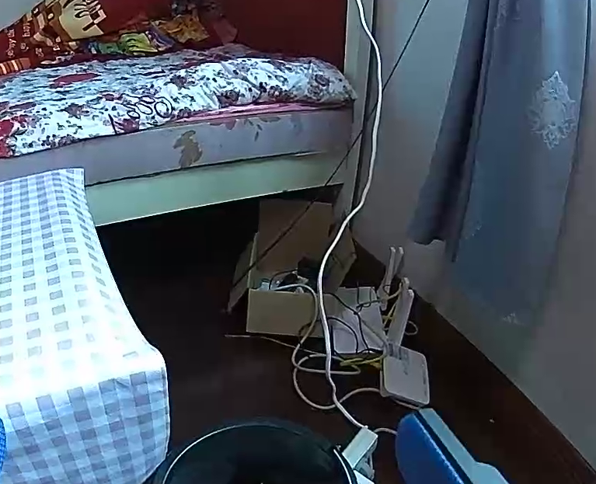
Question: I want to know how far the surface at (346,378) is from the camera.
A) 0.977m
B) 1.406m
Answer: A

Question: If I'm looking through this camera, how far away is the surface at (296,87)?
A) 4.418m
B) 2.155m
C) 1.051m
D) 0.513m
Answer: C

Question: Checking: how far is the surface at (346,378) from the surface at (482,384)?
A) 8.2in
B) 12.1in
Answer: B

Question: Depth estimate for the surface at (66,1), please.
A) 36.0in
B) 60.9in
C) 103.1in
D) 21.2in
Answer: B

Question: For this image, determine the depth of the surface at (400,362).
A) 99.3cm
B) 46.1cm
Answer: A

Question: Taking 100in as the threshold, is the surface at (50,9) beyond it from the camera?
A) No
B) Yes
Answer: A

